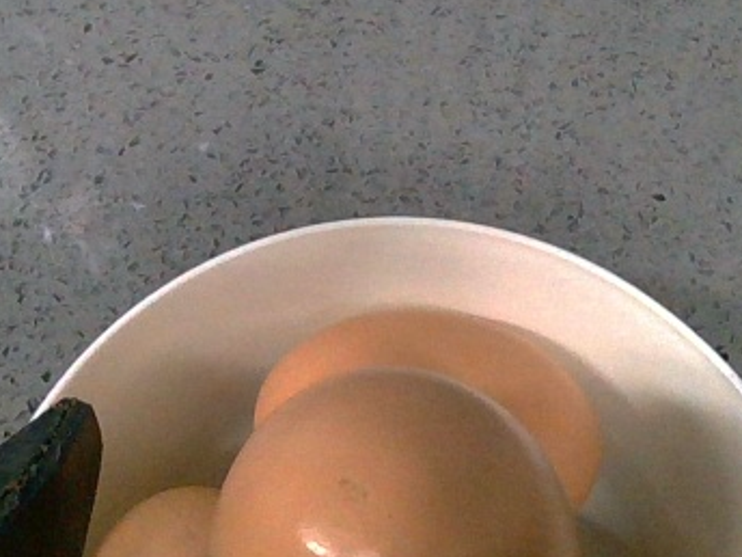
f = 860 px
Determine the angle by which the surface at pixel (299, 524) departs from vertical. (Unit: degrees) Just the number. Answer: 59
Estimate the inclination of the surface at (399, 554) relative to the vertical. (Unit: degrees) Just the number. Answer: 67
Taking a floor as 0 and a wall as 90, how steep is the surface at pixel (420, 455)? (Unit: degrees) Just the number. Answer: 11
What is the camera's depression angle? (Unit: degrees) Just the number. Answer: 58
